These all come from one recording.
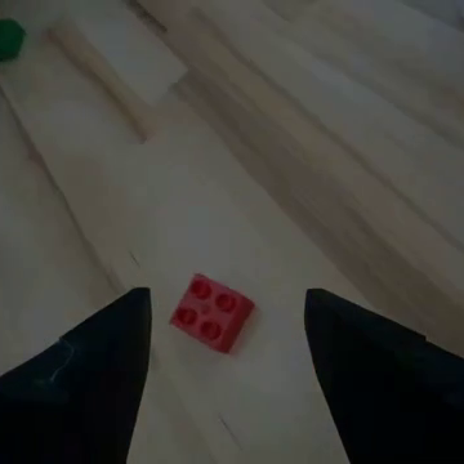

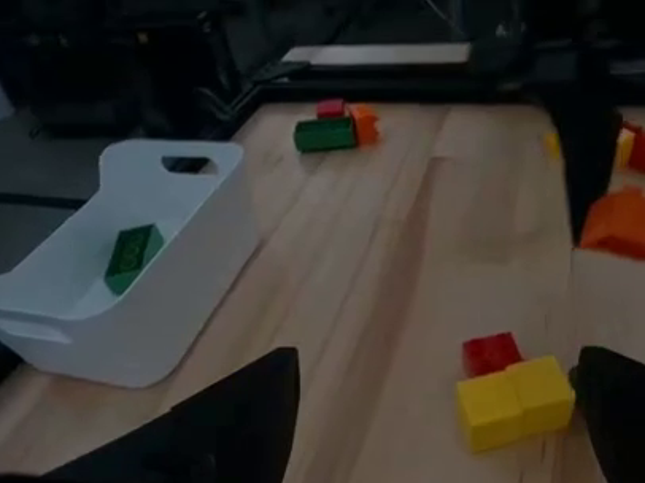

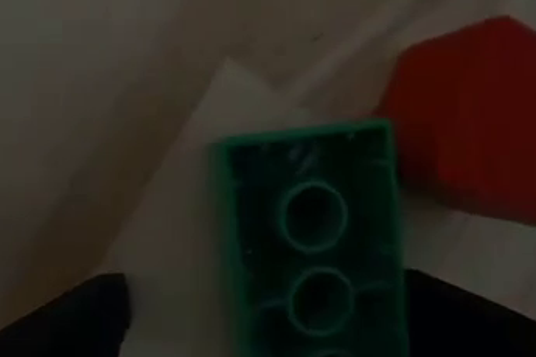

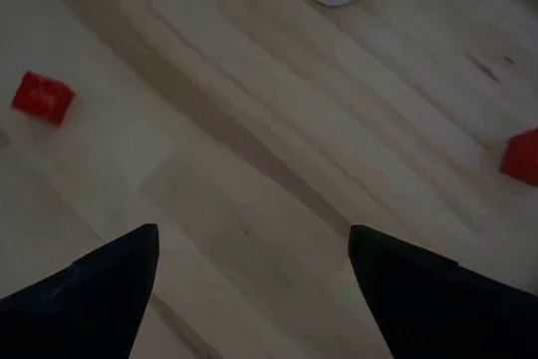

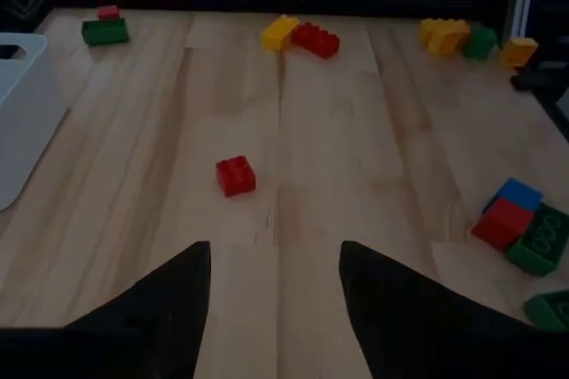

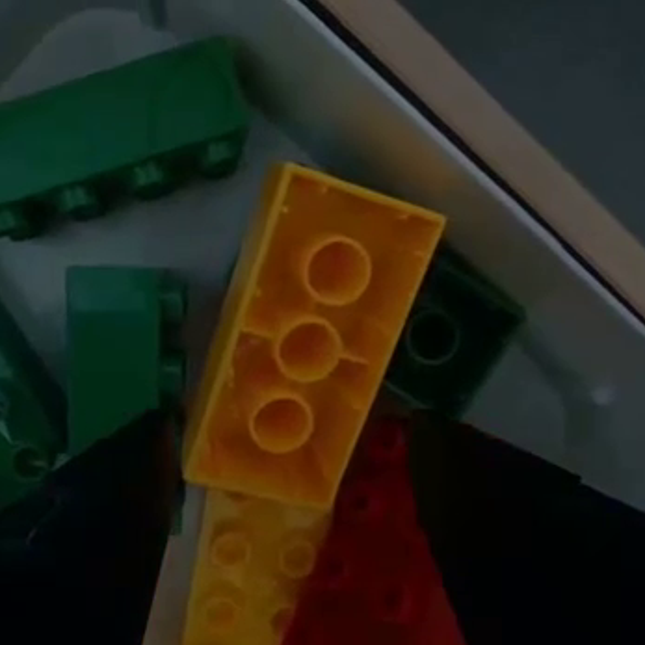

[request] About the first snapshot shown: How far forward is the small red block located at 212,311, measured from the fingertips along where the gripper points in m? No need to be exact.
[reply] around 0.09 metres
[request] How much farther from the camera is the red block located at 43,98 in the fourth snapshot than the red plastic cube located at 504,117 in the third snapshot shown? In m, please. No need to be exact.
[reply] 0.16 metres
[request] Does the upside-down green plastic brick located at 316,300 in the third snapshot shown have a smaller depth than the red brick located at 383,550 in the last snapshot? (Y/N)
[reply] Y
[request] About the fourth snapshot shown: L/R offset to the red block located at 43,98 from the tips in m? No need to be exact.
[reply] 0.15 metres left
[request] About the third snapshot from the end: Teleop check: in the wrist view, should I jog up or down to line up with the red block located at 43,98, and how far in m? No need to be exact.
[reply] 0.03 metres up
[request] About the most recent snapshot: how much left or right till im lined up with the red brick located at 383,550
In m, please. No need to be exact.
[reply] 0.02 metres right
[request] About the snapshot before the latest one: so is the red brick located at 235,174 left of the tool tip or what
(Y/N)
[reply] Y
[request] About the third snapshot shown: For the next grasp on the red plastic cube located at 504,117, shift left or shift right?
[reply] right
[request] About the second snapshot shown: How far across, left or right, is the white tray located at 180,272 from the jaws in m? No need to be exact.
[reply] 0.16 metres left
